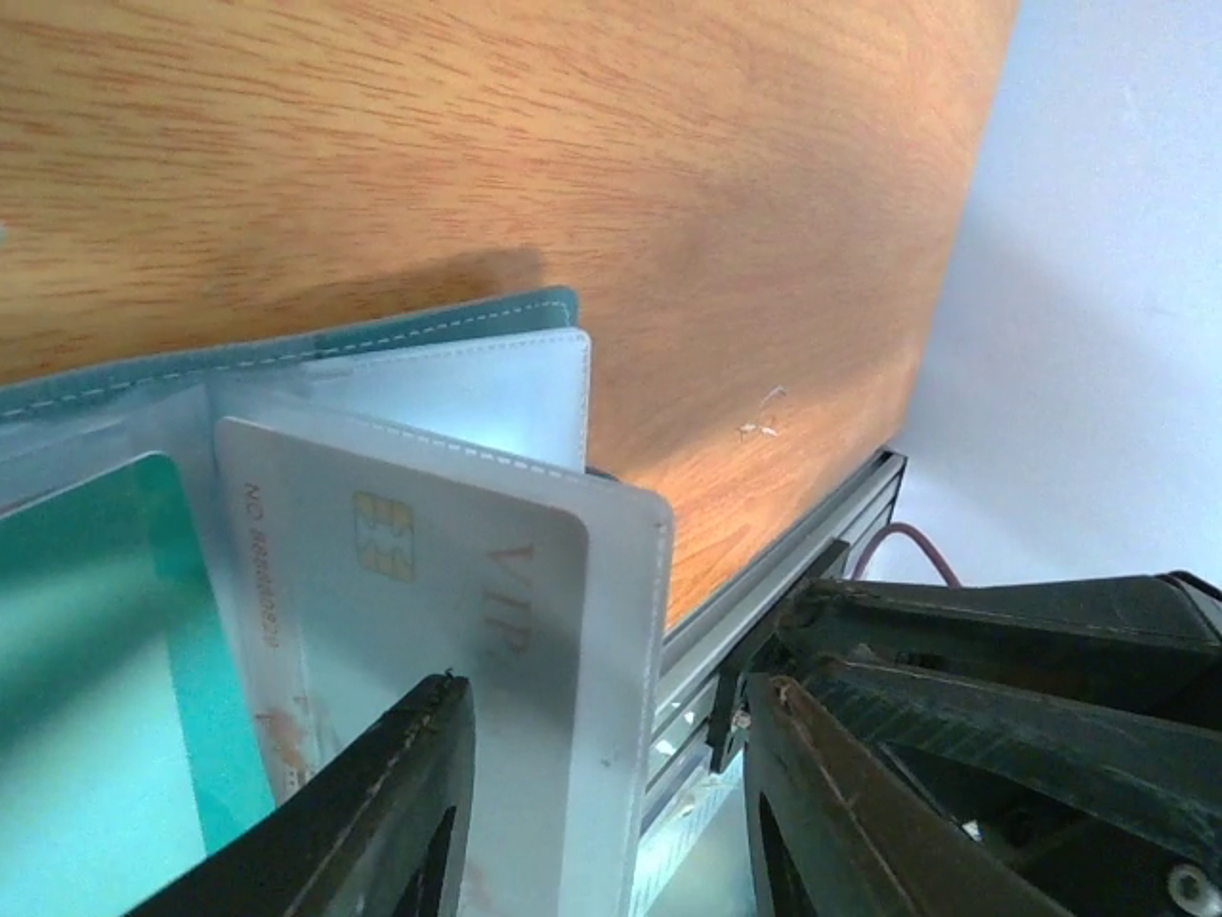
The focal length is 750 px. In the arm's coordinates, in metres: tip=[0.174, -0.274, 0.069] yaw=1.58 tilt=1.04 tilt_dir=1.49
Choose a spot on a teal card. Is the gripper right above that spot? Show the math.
Teal card: at (134, 774)
Spot straight below the gripper: (295, 561)
Offset right in the image ≈ -0.035 m
Offset up in the image ≈ -0.006 m
Image right, in the arm's axes = (cos(yaw), sin(yaw)) = (cos(1.58), sin(1.58)) = (-0.009, 1.000)
Image up, in the arm's axes = (-sin(yaw), cos(yaw)) = (-1.000, -0.009)
Move = offset right × image right + offset up × image up = -0.035 × (-0.009, 1.000) + (-0.006) × (-1.000, -0.009) = (0.006, -0.035) m
Goal = tip + move = (0.174, -0.274) + (0.006, -0.035) = (0.180, -0.309) m
Length of the move = √(0.006² + (-0.035)²) = 0.036 m
Lined up (within 0.02 m)? 0.036 ≥ 0.02, so no
